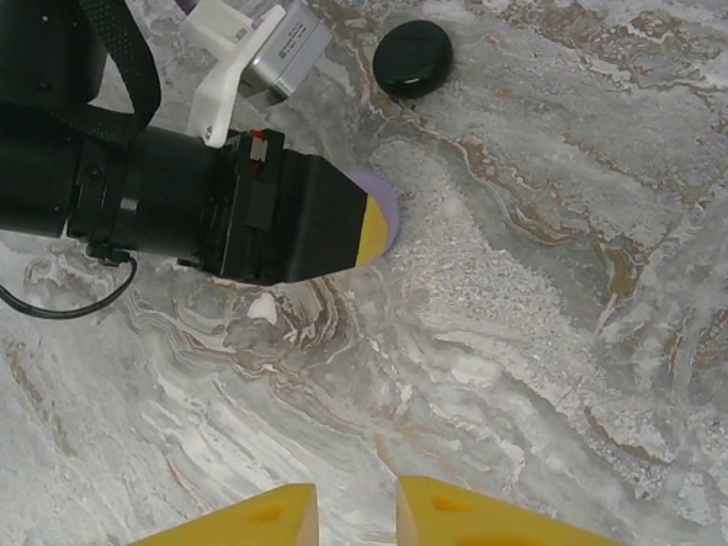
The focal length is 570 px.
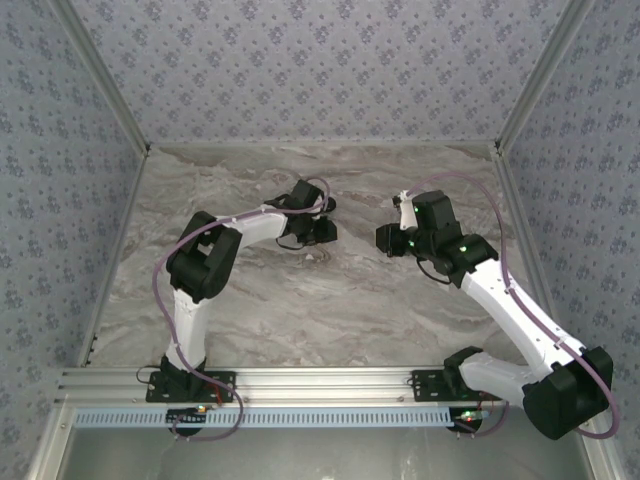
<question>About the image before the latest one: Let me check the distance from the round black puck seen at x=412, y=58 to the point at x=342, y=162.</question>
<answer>~0.074 m</answer>
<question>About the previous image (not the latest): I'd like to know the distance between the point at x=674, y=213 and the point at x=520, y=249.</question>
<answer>~0.074 m</answer>
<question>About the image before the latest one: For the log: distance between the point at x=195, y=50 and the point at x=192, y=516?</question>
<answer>~0.339 m</answer>
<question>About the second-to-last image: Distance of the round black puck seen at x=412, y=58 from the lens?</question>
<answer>~0.341 m</answer>
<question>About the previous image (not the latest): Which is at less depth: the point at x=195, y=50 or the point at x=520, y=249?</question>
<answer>the point at x=520, y=249</answer>
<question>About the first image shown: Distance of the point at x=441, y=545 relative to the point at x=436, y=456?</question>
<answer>~0.224 m</answer>
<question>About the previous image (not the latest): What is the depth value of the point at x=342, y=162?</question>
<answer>~0.359 m</answer>
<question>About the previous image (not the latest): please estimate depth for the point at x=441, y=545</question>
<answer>~0.068 m</answer>
